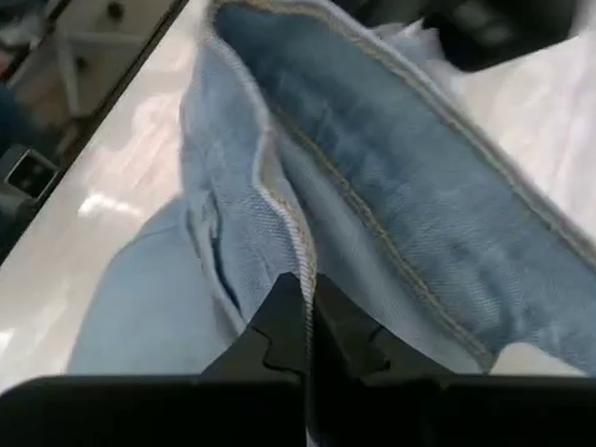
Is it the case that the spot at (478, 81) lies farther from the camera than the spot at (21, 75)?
No

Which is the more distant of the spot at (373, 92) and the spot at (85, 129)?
spot at (85, 129)

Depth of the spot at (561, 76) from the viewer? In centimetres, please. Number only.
39.2

